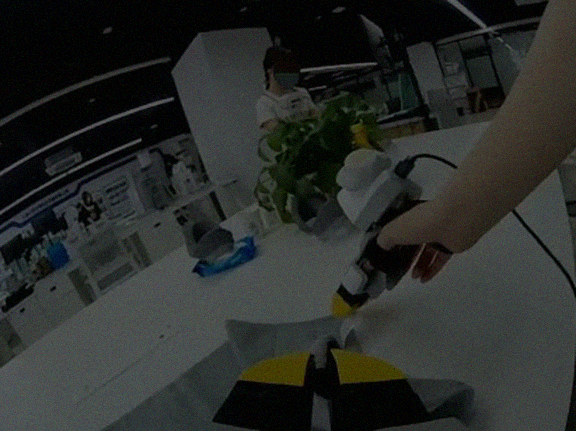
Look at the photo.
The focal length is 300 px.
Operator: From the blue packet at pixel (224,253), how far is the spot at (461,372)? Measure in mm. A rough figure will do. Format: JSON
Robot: {"value_mm": 596}
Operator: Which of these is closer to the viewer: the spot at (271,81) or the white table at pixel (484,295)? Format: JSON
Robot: {"value": "white table at pixel (484,295)"}
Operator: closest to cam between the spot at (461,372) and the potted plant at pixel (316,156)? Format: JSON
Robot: {"value": "spot at (461,372)"}
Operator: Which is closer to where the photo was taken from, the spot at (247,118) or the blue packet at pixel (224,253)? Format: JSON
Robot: {"value": "blue packet at pixel (224,253)"}
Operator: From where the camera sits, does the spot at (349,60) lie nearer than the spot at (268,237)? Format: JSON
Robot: {"value": false}
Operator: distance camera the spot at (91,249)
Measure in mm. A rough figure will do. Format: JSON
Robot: {"value_mm": 2380}
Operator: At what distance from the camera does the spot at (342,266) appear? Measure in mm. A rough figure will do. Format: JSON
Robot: {"value_mm": 510}
